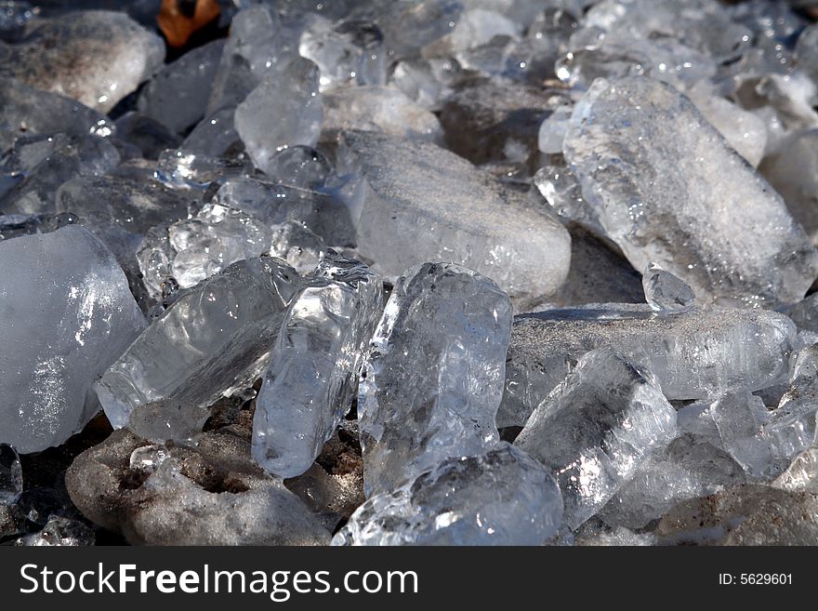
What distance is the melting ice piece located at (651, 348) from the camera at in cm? 56.1 cm
